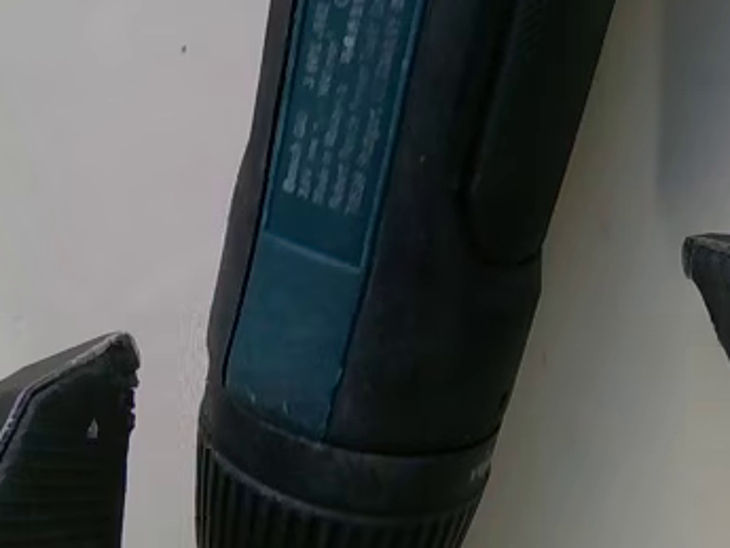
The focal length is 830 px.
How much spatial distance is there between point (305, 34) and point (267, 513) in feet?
0.182

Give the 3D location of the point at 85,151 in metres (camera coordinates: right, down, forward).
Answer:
(-0.043, -0.019, 0.127)

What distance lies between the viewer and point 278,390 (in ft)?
0.316

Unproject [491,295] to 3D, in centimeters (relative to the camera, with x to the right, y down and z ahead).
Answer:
(1.4, 0.2, 9.2)

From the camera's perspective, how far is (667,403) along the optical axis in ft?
0.382

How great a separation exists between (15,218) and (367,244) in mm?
74

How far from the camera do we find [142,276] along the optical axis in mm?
132

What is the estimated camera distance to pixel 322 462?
0.097m

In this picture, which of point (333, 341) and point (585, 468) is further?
point (585, 468)

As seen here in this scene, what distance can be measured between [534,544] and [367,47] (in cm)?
8.2

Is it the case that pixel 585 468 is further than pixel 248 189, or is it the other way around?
pixel 585 468

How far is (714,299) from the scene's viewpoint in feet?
0.323

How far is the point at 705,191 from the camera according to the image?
11.0 cm

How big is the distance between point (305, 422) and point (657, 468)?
55mm

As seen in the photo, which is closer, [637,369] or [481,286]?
[481,286]

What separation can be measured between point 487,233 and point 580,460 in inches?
1.93

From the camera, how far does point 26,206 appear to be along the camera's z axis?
0.435ft

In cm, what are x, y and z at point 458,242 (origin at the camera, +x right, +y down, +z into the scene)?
(1.0, -0.3, 8.8)

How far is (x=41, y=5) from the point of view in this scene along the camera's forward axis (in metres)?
0.120

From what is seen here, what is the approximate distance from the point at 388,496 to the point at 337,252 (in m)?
0.030

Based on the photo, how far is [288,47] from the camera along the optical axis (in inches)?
3.43
